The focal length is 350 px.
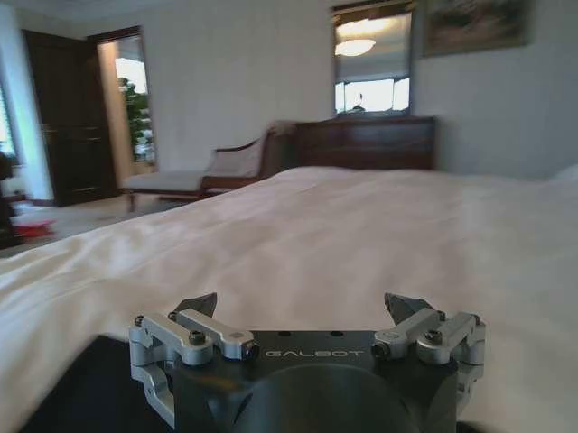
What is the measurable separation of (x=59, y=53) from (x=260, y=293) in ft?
16.36

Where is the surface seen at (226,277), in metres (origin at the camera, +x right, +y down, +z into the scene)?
(-0.072, 0.071, 0.436)

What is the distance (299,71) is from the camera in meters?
3.45

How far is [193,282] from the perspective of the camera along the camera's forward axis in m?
0.42

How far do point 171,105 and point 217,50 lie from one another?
86.2 cm

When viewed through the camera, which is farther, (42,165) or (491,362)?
(42,165)

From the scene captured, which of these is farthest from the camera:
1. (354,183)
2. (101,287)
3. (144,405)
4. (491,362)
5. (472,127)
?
(472,127)

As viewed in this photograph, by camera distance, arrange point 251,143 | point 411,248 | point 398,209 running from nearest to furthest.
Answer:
point 411,248, point 398,209, point 251,143

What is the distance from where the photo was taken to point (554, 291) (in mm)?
372

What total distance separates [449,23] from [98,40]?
4.03 metres

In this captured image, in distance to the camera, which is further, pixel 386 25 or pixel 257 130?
pixel 257 130

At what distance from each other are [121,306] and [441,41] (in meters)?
3.34

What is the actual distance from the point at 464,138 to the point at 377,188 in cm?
249.1

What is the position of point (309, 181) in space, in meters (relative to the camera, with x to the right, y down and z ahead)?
(0.076, -0.118, 1.097)

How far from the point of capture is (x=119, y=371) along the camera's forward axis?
250 millimetres

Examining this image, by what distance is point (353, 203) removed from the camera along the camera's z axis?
80.6 centimetres

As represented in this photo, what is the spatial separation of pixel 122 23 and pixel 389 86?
325.3 cm

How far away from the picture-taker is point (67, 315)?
341mm

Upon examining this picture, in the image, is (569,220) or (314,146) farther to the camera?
(314,146)

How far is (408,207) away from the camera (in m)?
0.74

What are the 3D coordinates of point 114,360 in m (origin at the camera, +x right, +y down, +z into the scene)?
(-0.127, 0.105, 0.260)

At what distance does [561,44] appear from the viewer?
2.62 m

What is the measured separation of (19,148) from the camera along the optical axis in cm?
414.7
